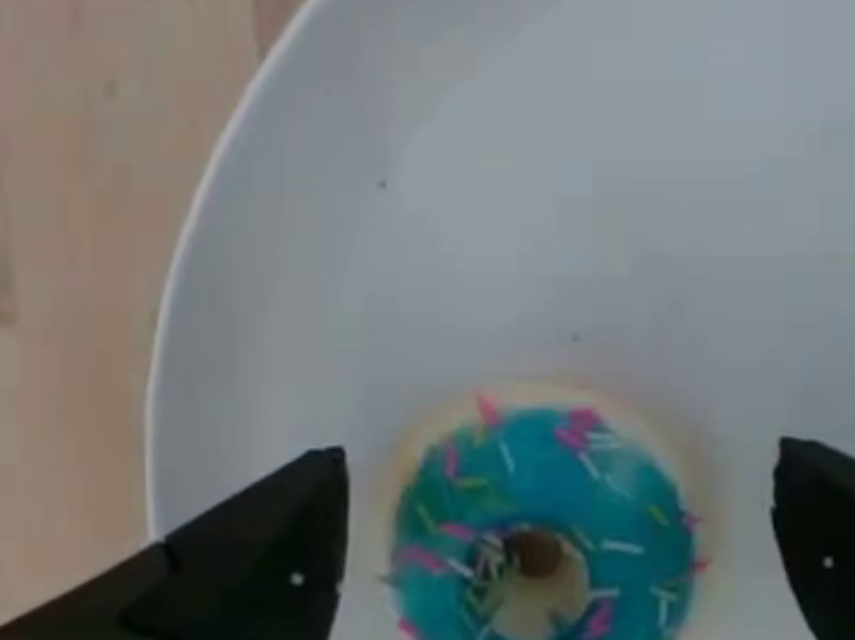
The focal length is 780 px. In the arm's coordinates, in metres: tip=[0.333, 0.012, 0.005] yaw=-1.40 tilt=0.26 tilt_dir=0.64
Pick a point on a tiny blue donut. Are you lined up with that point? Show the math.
Tiny blue donut: at (535, 559)
Spot straight below the gripper: (554, 461)
Error right in the image ≈ -0.002 m
Error up in the image ≈ -0.012 m
Image right, in the arm's axes = (cos(yaw), sin(yaw)) = (cos(-1.40), sin(-1.40)) = (0.170, -0.985)
Image up, in the arm's axes = (-sin(yaw), cos(yaw)) = (0.985, 0.170)
Move = error right * image right + error up * image up = -0.002 * (0.170, -0.985) + (-0.012) * (0.985, 0.170) = (-0.012, 0.000) m
Goal = tip + move = (0.333, 0.012) + (-0.012, 0.000) = (0.321, 0.012) m
Length of the move = sqrt((-0.012)^2 + 0.000^2) = 0.012 m
Lined up (within 0.02 m)? 0.012 < 0.02, so yes
